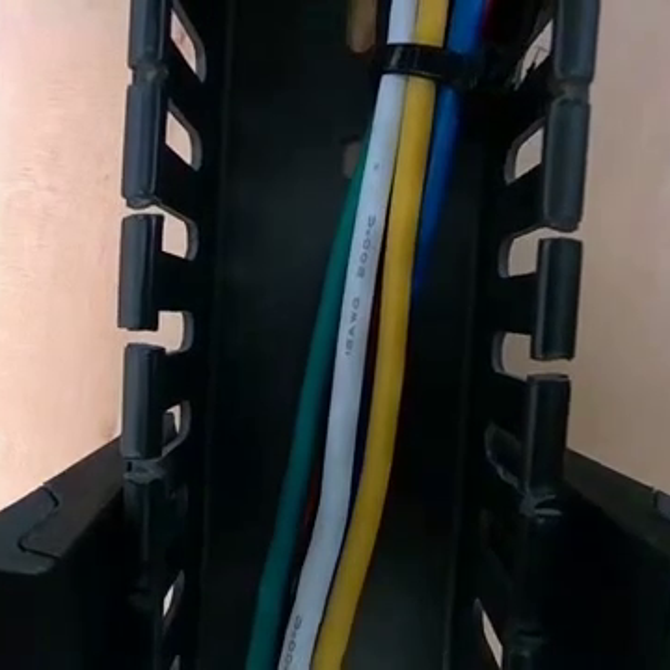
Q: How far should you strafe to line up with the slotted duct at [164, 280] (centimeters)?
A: 2.5 centimeters to the left
